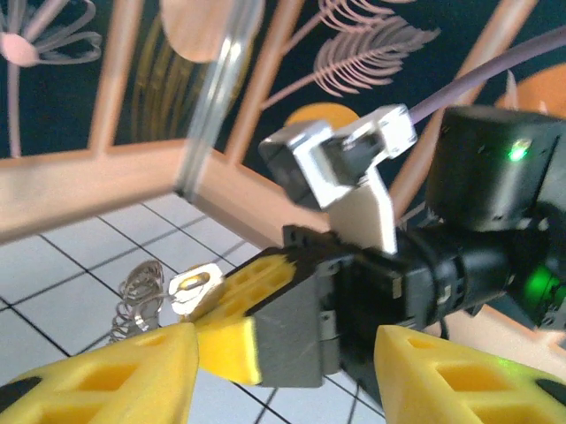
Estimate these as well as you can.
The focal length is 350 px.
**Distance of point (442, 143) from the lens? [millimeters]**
Approx. 197 mm.

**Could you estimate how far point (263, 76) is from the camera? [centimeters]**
Approx. 70.7 cm.

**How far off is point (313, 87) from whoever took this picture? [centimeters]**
Approx. 67.5 cm.

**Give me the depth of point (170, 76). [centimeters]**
Approx. 61.8 cm.

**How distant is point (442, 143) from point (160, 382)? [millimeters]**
Approx. 188 mm.

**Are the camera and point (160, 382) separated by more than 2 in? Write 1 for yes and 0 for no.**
1

